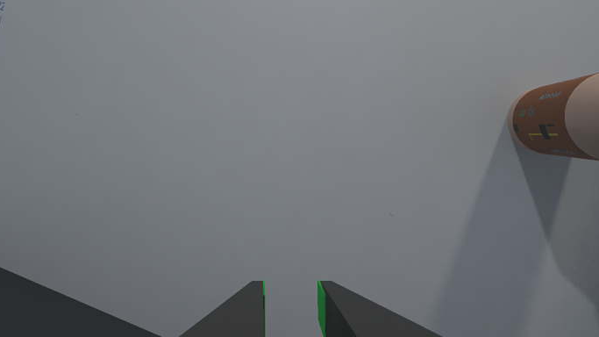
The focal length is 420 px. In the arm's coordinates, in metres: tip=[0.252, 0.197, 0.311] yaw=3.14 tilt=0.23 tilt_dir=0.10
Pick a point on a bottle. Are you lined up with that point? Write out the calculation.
Bottle: pixel (581, 118)
Spot straight below the gripper: (337, 185)
Gap right in the picture ~ 0.162 m
Gap up in the picture ~ 0.065 m
Picture right, in the arm's axes = (cos(yaw), sin(yaw)) = (cos(3.14), sin(3.14)) = (-1.000, 0.002)
Picture up, in the arm's axes = (-sin(yaw), cos(yaw)) = (-0.002, -1.000)
Move = gap right * picture right + gap up * picture up = 0.162 * (-1.000, 0.002) + 0.065 * (-0.002, -1.000) = (-0.162, -0.065) m
New position = tip + move = (0.252, 0.197) + (-0.162, -0.065) = (0.090, 0.132) m
Length of the move = sqrt((-0.162)**2 + (-0.065)**2) = 0.175 m
Lined up (within 0.02 m)? 0.175 >= 0.02, so no
